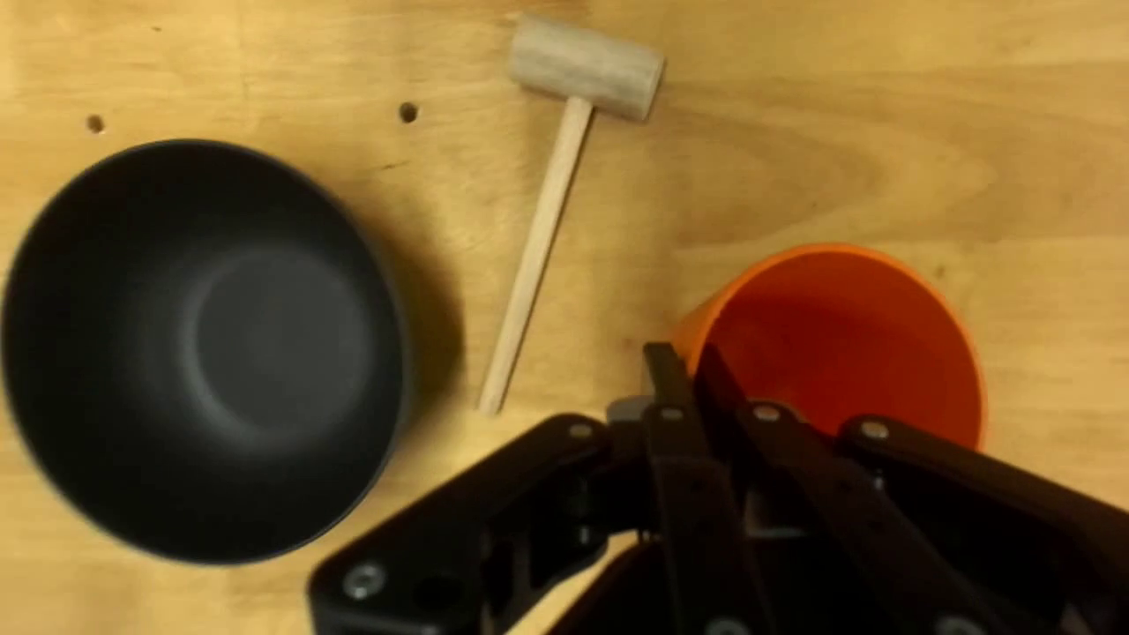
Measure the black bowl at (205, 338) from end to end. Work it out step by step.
Actual size ≈ 16.9 cm
Endpoints: (52, 201), (355, 504)
Size in the image = sqrt((355 - 52)^2 + (504 - 201)^2) = 429 px
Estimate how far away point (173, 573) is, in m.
0.337
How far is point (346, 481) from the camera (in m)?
0.287
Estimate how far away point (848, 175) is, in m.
0.293
